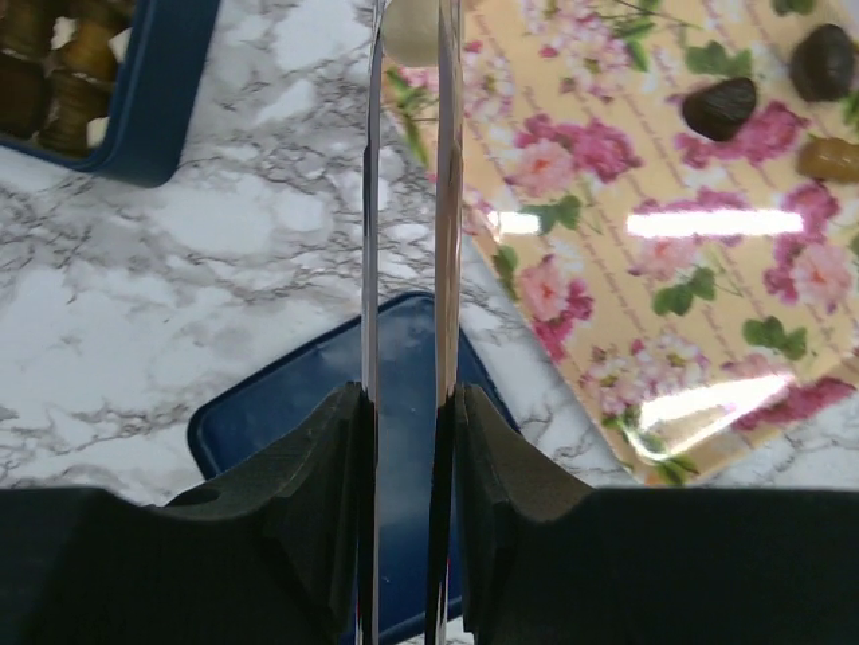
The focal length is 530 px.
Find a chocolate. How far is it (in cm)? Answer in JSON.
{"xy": [717, 110], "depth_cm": 26.5}
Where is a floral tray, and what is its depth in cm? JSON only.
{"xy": [681, 272], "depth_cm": 28.9}
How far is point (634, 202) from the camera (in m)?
0.29
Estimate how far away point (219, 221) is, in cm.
32.2
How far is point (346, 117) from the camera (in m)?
0.31
